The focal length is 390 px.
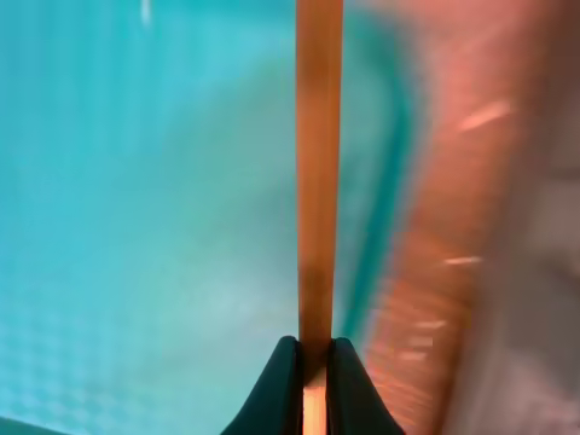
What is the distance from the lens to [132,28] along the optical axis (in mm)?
186

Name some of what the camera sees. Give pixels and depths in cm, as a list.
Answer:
- wooden chopstick (319,181): 8.1 cm

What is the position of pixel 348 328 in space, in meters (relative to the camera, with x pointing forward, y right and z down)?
(0.215, 0.033, 0.061)

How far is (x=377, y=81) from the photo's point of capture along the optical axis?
175mm

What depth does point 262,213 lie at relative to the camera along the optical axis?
202mm

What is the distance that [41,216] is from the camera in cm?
22.2

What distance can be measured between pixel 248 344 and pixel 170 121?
0.129 m

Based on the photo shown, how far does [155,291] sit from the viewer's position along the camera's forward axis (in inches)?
8.90

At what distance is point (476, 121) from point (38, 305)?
263 millimetres

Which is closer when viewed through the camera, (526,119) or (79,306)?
(526,119)

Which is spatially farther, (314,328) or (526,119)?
(526,119)

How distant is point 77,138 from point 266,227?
0.107 meters

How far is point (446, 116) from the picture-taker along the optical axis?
0.175m

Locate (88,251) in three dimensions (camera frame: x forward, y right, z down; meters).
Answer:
(0.225, -0.112, 0.019)

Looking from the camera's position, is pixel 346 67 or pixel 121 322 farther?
pixel 121 322

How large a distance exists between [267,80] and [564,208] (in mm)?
153

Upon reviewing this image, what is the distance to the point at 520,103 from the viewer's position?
0.552 feet

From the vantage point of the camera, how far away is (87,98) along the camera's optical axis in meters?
0.199
